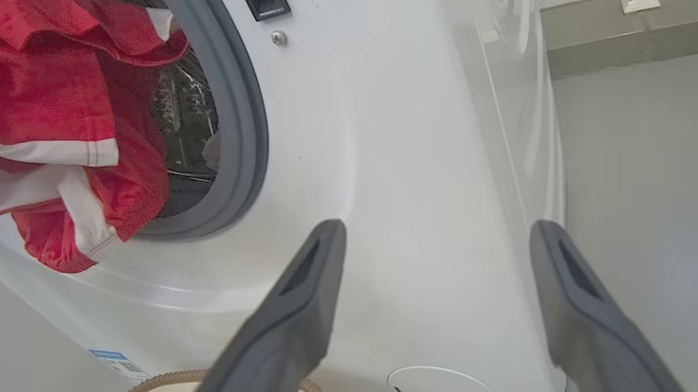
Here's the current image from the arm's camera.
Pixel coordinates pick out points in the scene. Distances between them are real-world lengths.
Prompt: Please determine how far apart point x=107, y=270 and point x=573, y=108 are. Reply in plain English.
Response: They're about 70.3 centimeters apart.

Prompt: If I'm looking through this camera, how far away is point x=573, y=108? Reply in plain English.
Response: The camera is 75.2 centimeters from point x=573, y=108.

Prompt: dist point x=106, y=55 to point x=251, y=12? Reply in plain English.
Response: That's roughly 14.1 centimeters.

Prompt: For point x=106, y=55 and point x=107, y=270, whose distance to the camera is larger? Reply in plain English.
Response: I think point x=107, y=270.

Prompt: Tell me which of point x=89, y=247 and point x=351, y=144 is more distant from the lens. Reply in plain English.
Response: It's point x=89, y=247.

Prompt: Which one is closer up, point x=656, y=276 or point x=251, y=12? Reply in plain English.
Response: Point x=251, y=12 sits closer.

